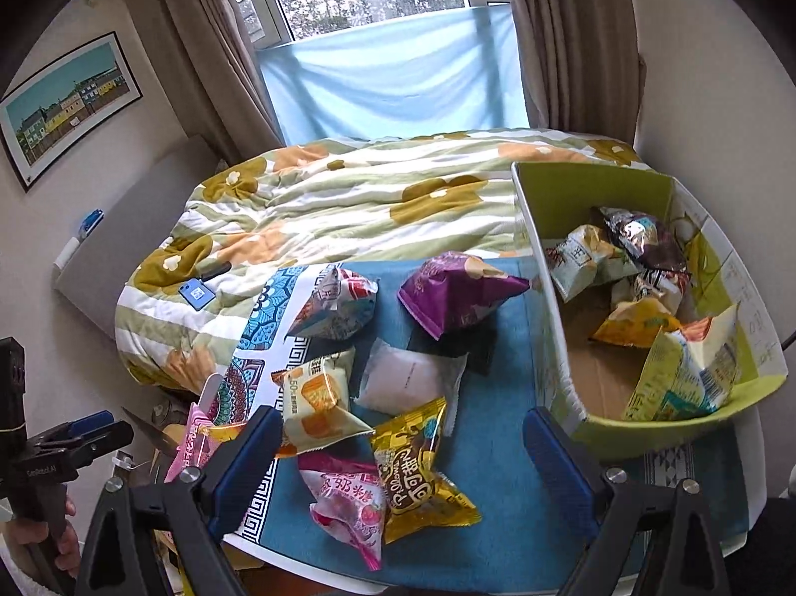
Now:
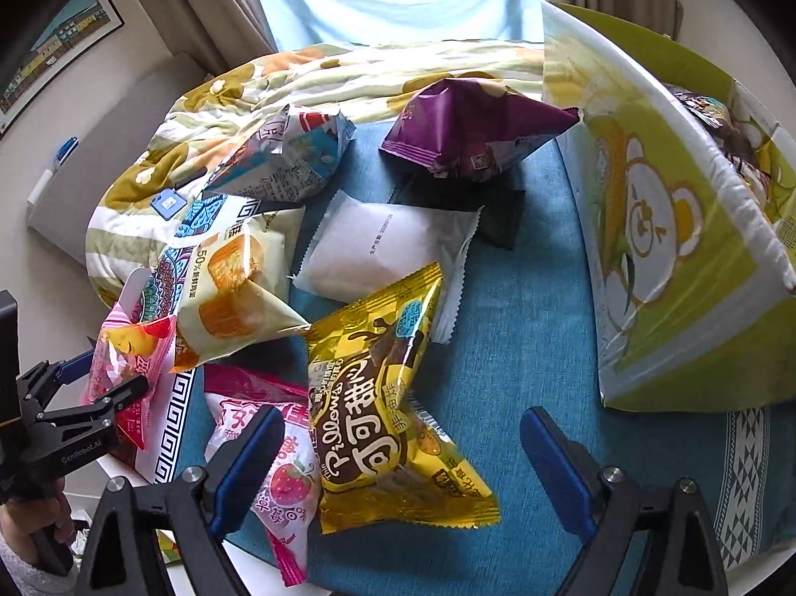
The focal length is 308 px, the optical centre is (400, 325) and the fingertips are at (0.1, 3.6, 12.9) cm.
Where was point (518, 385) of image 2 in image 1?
[490, 455]
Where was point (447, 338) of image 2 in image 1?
[450, 433]
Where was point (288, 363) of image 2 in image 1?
[355, 449]
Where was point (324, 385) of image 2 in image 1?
[387, 462]
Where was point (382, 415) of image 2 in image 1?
[422, 474]
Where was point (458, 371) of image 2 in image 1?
[457, 450]
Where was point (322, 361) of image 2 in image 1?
[382, 449]
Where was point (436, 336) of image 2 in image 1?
[444, 433]
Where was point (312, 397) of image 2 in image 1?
[381, 469]
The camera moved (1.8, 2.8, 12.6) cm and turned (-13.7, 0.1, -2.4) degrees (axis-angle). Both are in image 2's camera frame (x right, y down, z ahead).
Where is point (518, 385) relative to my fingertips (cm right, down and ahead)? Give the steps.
In image 1: (490, 455)
Lens distortion: too large to triangulate
Estimated depth ≈ 14.5 cm
Right of the camera ≈ 6.0 cm
Down from the camera ≈ 3.0 cm
From the fingertips = (right, down, depth) - fingertips = (6.0, 3.0, 14.5) - (0.1, 3.6, 12.9) = (5.9, -0.6, 1.6) cm
Between the fingers? no
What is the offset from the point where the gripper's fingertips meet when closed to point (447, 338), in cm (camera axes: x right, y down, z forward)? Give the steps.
In image 1: (450, 433)
Lens distortion: too large to triangulate
Estimated depth ≈ 14.6 cm
Right of the camera = (x - centre x) × depth / focal length = (447 - 400) × 14.6 / 308 = 2.2 cm
Down from the camera = (y - centre y) × depth / focal length = (338 - 325) × 14.6 / 308 = 0.6 cm
From the fingertips = (right, down, depth) - fingertips = (2.2, 0.6, 14.6) - (0.1, 3.6, 12.9) = (2.1, -3.0, 1.7) cm
Between the fingers? no
